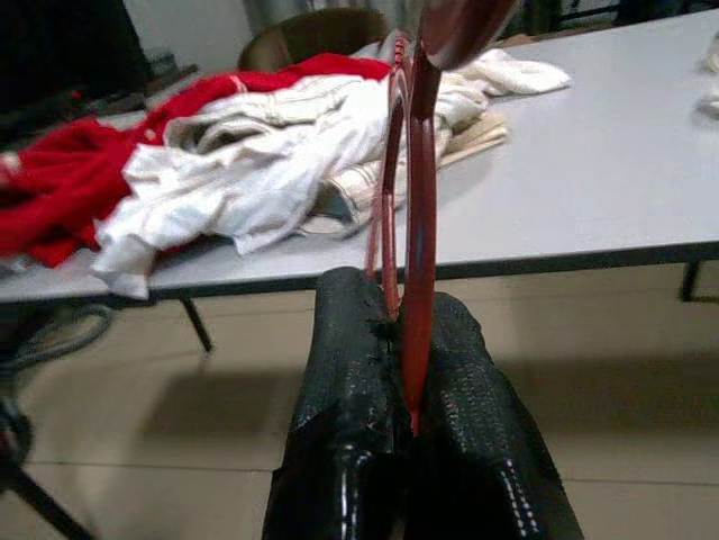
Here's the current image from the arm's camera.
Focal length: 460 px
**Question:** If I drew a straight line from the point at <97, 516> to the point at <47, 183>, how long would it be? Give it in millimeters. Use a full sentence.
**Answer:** distance from the point at <97, 516> to the point at <47, 183> is roughly 843 mm

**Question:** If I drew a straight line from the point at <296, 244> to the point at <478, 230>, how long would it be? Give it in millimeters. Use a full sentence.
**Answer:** distance from the point at <296, 244> to the point at <478, 230> is roughly 147 mm

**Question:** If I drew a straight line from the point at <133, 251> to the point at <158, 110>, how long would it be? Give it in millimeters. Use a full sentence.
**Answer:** distance from the point at <133, 251> to the point at <158, 110> is roughly 226 mm

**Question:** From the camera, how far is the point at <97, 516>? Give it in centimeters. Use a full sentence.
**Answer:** The camera is separated from the point at <97, 516> by 95 cm.

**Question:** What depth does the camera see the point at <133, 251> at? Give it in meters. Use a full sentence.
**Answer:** In this image, the depth of the point at <133, 251> is roughly 0.35 m.

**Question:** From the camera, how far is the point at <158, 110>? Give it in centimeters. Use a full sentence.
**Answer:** In camera coordinates, the point at <158, 110> has a depth of 50 cm.

